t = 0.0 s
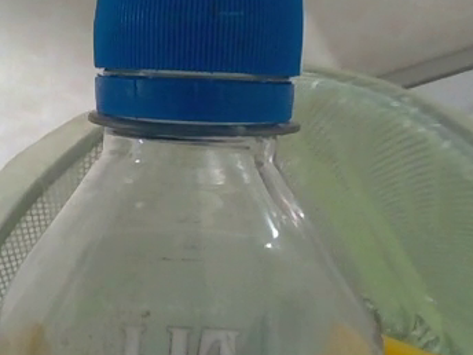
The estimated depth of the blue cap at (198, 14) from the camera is 0.072 m.
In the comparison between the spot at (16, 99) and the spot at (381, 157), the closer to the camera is the spot at (381, 157).
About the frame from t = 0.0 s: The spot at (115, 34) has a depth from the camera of 0.075 m.
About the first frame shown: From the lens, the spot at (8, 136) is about 0.619 m away.
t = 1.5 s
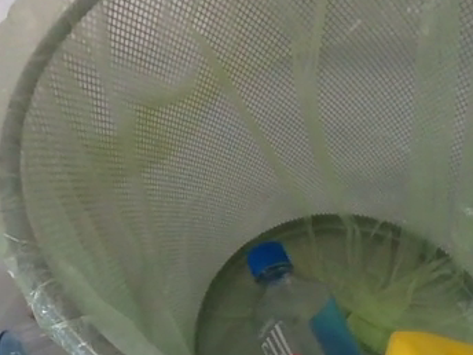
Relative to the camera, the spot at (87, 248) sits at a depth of 0.227 m.
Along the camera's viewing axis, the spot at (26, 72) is 0.213 m out.
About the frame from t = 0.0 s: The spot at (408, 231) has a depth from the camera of 0.300 m.
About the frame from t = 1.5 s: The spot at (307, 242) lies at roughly 0.464 m from the camera.
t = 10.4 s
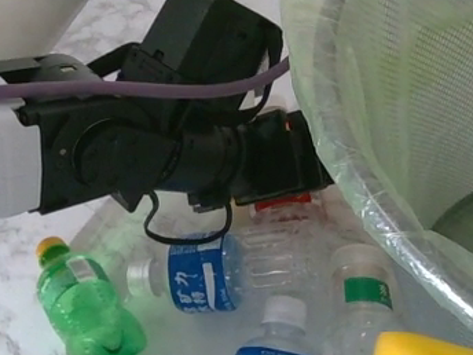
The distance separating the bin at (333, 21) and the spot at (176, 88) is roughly 0.099 m.
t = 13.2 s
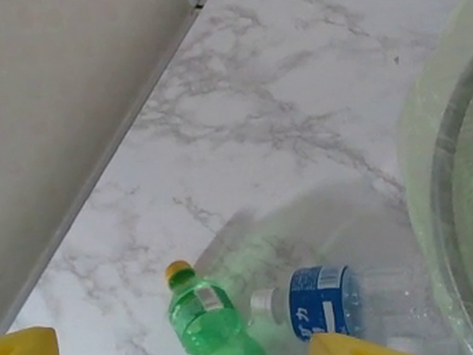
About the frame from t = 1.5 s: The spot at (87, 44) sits 0.242 m from the camera.
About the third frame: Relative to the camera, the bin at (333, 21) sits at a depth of 0.211 m.
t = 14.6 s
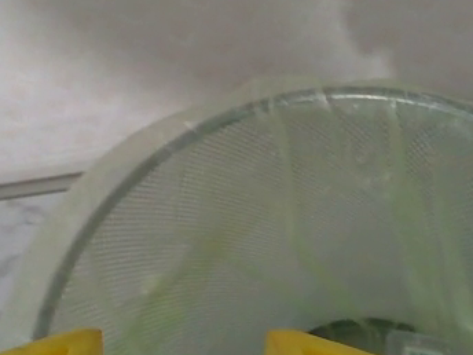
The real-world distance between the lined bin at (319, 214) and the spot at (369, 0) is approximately 0.234 m.
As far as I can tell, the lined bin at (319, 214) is 0.365 m from the camera.
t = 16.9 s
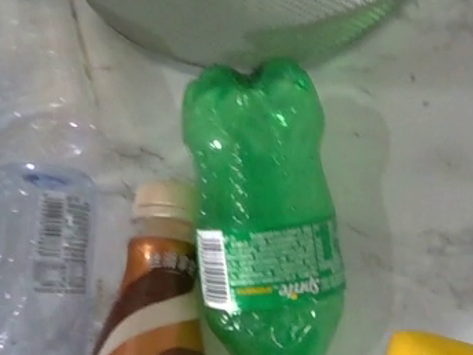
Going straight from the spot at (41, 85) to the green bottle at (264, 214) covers 0.125 m.
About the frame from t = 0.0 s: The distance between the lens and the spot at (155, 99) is 0.075 m.
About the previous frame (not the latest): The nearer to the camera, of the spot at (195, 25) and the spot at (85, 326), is the spot at (85, 326).
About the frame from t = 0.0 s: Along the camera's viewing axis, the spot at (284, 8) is 0.079 m out.
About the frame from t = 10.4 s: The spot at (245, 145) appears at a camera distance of 0.364 m.
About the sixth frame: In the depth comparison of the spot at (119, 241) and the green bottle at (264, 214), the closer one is the green bottle at (264, 214).
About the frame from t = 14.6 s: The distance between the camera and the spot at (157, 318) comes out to 0.349 m.
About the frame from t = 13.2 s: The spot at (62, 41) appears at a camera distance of 0.730 m.
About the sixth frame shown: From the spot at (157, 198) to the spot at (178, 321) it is 0.055 m.
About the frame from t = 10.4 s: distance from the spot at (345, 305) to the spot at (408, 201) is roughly 0.091 m
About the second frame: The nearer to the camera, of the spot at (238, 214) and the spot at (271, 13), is the spot at (271, 13).
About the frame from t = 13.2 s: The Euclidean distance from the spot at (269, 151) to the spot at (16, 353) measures 0.561 m.
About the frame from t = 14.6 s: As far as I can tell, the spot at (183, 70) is 0.575 m from the camera.
